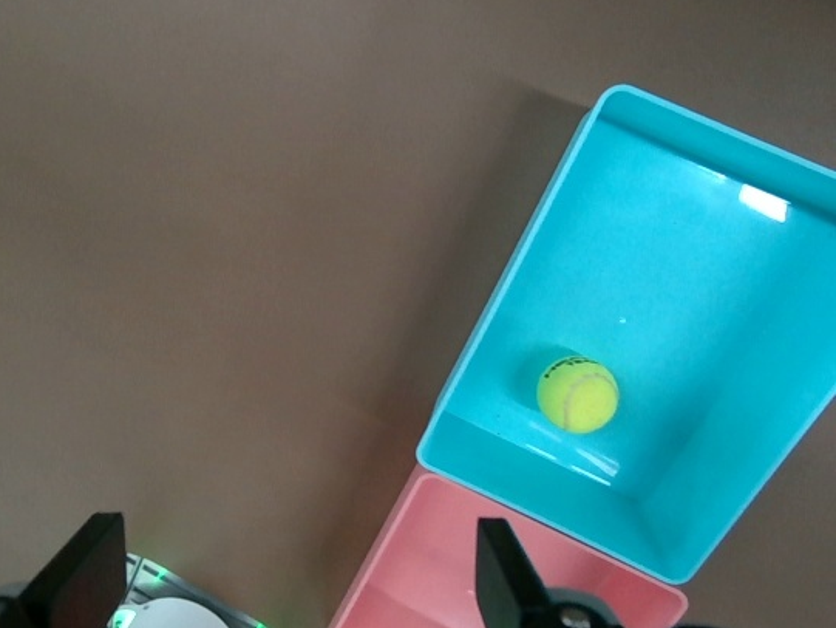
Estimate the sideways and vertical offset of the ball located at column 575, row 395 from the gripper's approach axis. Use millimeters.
Right: 204 mm and down: 46 mm.
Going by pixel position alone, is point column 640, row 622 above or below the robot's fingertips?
Below.
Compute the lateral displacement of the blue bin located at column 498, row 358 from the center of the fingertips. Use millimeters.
Right: 158 mm.
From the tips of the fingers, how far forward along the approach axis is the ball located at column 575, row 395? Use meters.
About 0.324 m.
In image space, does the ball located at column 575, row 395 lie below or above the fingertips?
Above.
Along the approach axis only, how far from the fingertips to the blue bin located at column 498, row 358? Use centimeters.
About 39.5 cm.
